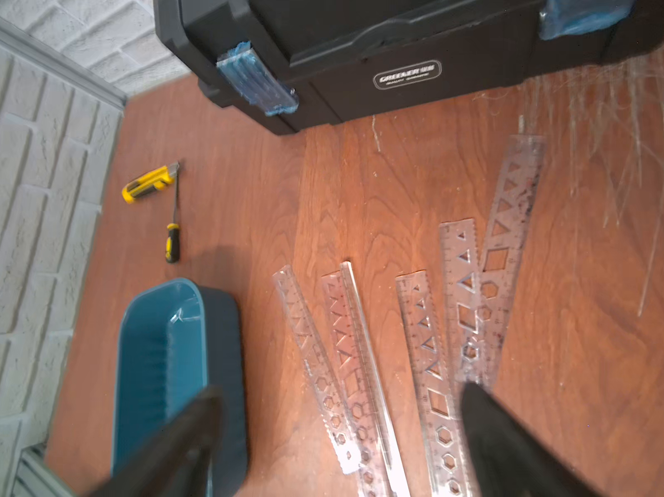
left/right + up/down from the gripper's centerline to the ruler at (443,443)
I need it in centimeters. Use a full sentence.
Getting the TCP in line with the ruler at (443,443) takes 8.1 centimeters right and 16.0 centimeters down.
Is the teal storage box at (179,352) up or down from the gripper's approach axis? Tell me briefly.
Move down.
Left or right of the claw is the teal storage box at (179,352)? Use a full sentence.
To reach the teal storage box at (179,352), the hand has to go left.
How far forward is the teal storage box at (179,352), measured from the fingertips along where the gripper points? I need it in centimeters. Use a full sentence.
The fingertips would draw level with the teal storage box at (179,352) after a forward move of 23.2 centimeters.
